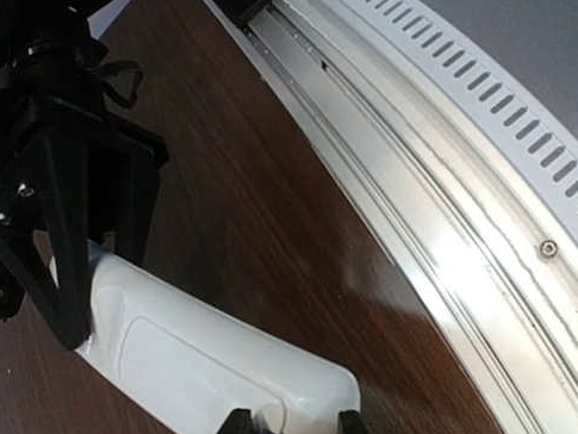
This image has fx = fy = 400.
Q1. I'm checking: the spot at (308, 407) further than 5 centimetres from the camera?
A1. yes

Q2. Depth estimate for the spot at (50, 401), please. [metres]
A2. 0.384 metres

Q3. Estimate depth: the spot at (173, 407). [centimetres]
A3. 10.8 centimetres

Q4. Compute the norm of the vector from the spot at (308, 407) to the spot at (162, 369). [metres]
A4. 0.047 metres

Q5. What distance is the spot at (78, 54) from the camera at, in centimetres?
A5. 17.9 centimetres

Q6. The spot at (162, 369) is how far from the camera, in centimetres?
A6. 11.1 centimetres

